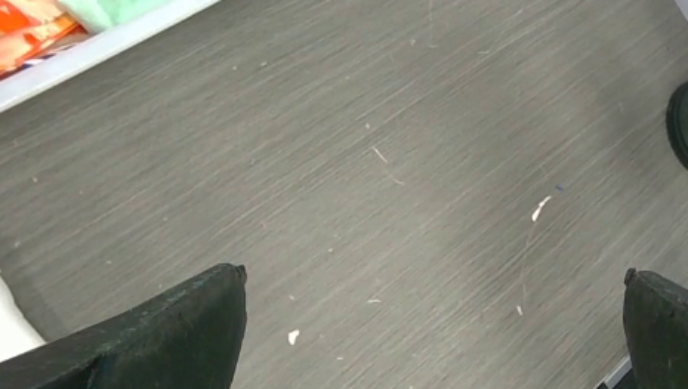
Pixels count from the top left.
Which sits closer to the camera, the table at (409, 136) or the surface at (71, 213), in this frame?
the surface at (71, 213)
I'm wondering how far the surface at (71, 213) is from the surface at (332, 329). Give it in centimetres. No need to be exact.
19 cm
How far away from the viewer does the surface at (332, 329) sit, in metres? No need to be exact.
0.47 m
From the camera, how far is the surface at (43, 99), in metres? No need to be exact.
0.46 m
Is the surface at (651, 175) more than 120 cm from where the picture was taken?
no
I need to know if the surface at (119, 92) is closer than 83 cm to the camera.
yes
